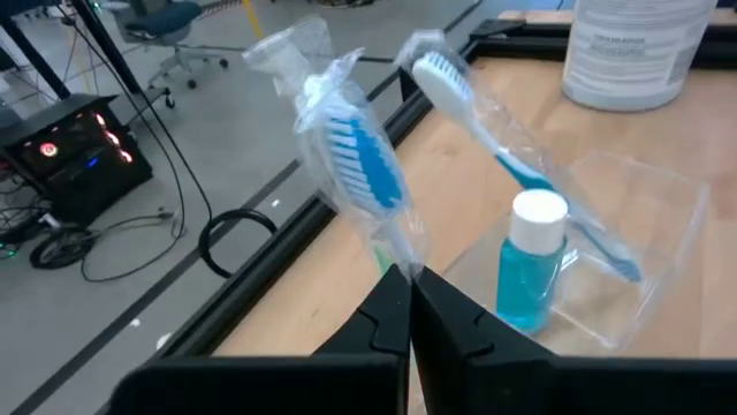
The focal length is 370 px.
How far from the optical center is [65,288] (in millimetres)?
1585

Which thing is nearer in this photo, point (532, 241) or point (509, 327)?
point (509, 327)

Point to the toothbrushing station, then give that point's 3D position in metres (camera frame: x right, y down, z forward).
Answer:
(645, 248), at (0.182, 0.025, 0.246)

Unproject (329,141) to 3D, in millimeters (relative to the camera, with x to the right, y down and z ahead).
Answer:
(-11, -18, 99)

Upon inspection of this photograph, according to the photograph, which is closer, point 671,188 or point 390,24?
point 671,188

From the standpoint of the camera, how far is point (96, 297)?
1512mm

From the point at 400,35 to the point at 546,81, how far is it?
111.69 inches

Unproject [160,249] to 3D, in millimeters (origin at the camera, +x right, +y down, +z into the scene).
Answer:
(-943, 172, 1658)

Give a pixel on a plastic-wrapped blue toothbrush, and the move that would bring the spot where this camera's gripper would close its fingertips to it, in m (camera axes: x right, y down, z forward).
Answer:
[359, 161], offset (-0.013, -0.032, -0.011)

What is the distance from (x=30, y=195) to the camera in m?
1.94

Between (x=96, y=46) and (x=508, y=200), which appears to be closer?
(x=508, y=200)

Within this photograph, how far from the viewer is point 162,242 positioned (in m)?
1.69

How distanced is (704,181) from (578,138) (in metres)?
0.10

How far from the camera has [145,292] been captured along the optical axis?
1.49 meters

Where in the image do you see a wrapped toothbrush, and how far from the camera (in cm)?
[508, 128], 16.9 cm

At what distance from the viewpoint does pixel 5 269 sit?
5.757 ft

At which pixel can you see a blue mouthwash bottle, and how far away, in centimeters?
(530, 265), 17.3 centimeters

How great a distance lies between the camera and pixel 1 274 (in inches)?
67.84

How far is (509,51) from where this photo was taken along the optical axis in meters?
0.48

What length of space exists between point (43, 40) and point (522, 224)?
4.07 metres

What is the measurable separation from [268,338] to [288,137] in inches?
79.78
